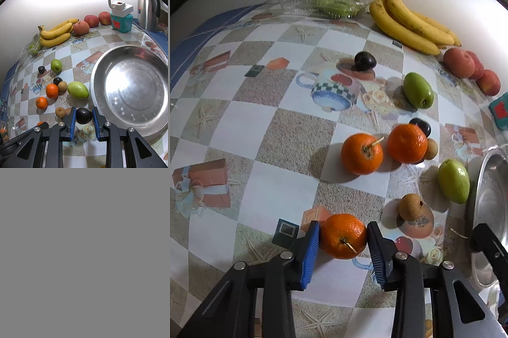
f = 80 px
Find the depth of the steel bowl near [134, 90].
~6.4 in
what is distance of the dark plum near [84, 116] to the camera
~4.3 in
Along the viewing direction, how far away is the surface at [96, 77]?
~6.8 in
Which is at less depth: the surface at [77, 54] or the surface at [69, 142]?
the surface at [69, 142]
how about the surface at [104, 120], is it farther than 2 in from the camera
Reply YES or NO.
YES
distance camera the surface at [50, 47]
~13.7 in
distance from camera to the surface at [50, 47]?
~13.7 in
